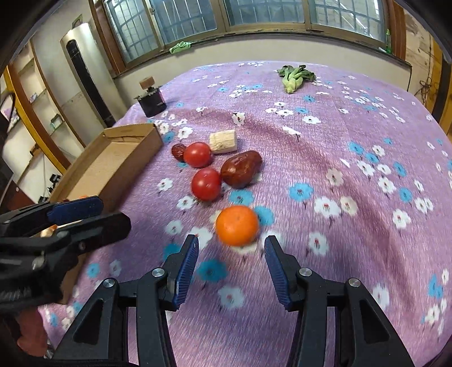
Prompt: Would you mind estimating how wide the red tomato seen at x=206, y=182 is? [cm]
Response: 2.8

Prompt: Edge to edge, how wide is the orange seen at x=237, y=223? [cm]
Response: 3.3

Prompt: Please estimate how far the red tomato seen at x=206, y=182 lies from the orange seen at x=237, y=223. [cm]
Response: 5.1

Prompt: When you look at this photo, can you tell me which of the two, the red tomato seen at x=206, y=182 or the orange seen at x=237, y=223, is positioned farther away from the camera that took it?
Response: red tomato

